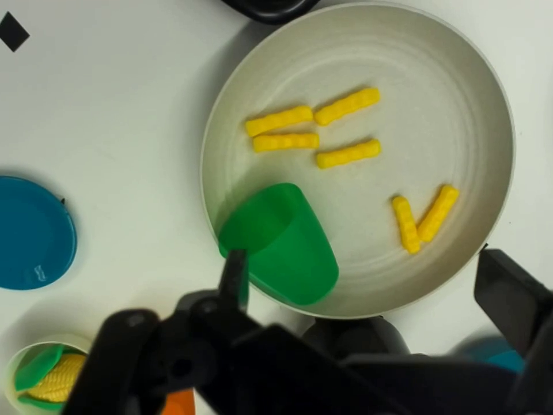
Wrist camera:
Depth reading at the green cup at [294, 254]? 30.1 centimeters
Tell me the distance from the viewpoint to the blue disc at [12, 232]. 34.5 centimeters
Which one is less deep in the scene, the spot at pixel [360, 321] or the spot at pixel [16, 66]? the spot at pixel [16, 66]
